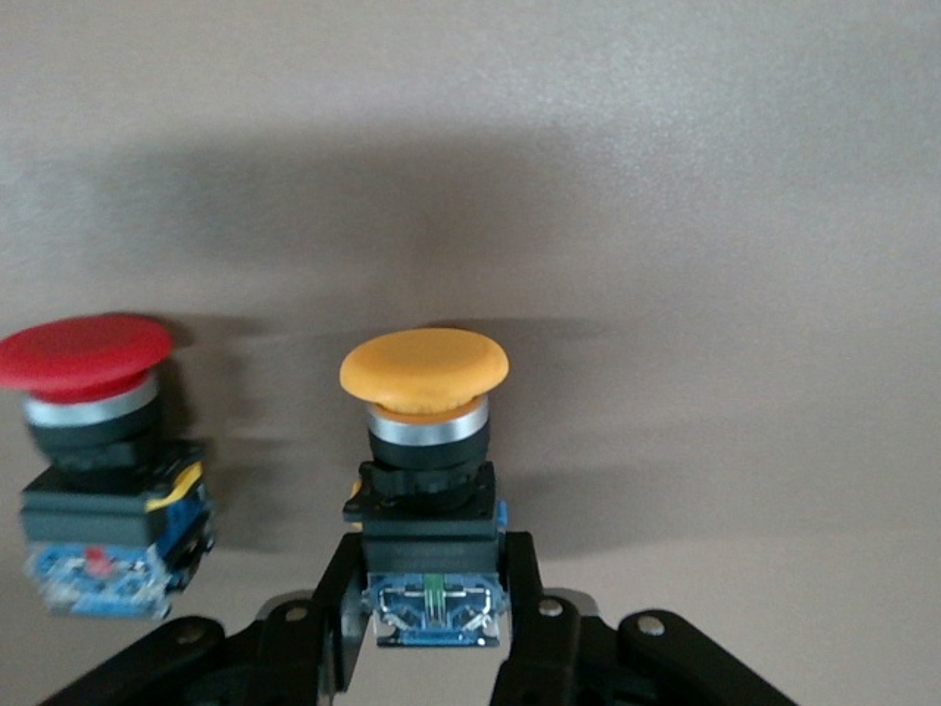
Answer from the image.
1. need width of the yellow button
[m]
Approximately 0.040 m.
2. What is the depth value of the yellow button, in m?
Approximately 0.130 m.
